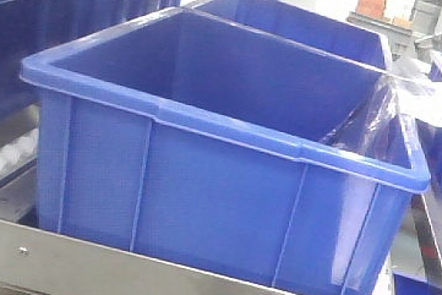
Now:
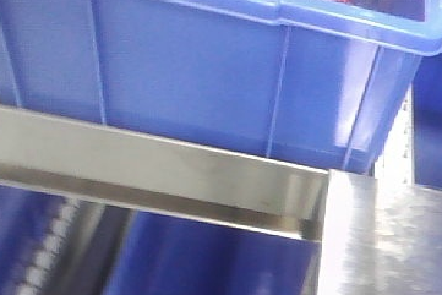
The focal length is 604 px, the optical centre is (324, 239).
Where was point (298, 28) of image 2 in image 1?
[314, 166]
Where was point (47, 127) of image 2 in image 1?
[77, 252]
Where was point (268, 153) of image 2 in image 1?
[273, 285]
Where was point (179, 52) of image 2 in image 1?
[212, 184]
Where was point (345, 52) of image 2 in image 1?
[350, 191]
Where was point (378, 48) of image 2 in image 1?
[376, 186]
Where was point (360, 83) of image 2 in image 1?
[359, 220]
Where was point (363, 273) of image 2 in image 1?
out of view
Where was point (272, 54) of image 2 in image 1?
[290, 189]
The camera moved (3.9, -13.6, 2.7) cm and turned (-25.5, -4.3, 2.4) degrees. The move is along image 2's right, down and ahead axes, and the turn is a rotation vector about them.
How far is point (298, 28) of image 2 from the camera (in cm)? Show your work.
Match in image 1: (314, 166)
Lens distortion: small
Corrected for the turn = (314, 166) rotated by (25.5, 4.3, -2.4) degrees = (352, -145)
Disparity in y = -145 - 28 = -173 px
Pixels from centre = -145 - 239 = -384 px
Depth = (focal length * move down - pixels from centre * move ahead) / disparity = (604 * (-13.6) - (-384) * 2.7) / (-173) = (-8214.4 - (-1036.8)) / (-173) = -7177.6 / (-173) = 41.5 cm
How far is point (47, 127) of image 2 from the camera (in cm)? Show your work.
Match in image 1: (77, 252)
Lens distortion: small
Corrected for the turn = (77, 252) rotated by (25.5, 4.3, -2.4) degrees = (104, -19)
Disparity in y = -19 - 127 = -146 px
Pixels from centre = -19 - 239 = -258 px
Depth = (focal length * move down - pixels from centre * move ahead) / disparity = (604 * (-13.6) - (-258) * 2.7) / (-146) = (-8214.4 - (-696.6)) / (-146) = -7517.8 / (-146) = 51.5 cm
